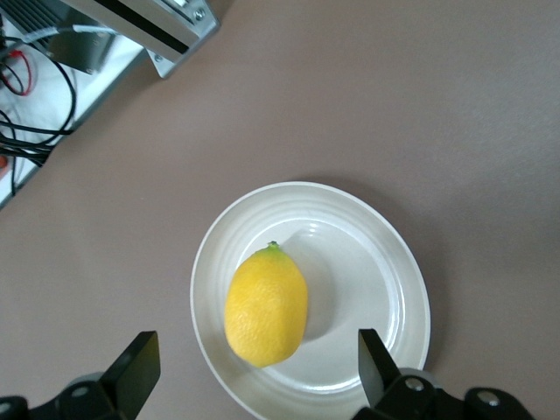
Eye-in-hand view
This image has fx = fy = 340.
Question: Straight-line distance, gripper fingertips to the plate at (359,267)?
a) 1.6 cm
b) 3.1 cm
c) 12.1 cm
d) 6.1 cm
Answer: c) 12.1 cm

Question: If the hand keeps moving straight where it points, how far until the fingertips are level with the lemon?
a) 3.3 cm
b) 6.5 cm
c) 13.0 cm
d) 1.6 cm
Answer: b) 6.5 cm

